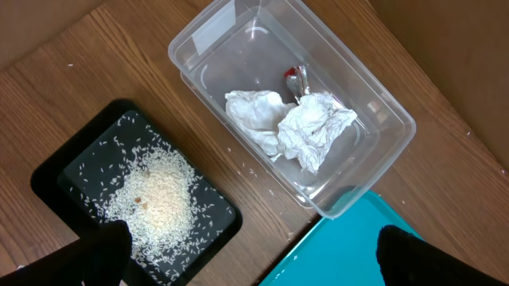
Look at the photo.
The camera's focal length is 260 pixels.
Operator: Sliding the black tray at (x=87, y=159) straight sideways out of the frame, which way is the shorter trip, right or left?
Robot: Left
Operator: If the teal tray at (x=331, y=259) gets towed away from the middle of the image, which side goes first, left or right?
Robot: Right
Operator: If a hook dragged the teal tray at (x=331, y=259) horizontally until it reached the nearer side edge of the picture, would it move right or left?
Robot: Right
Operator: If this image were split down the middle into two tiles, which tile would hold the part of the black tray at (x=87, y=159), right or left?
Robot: Left
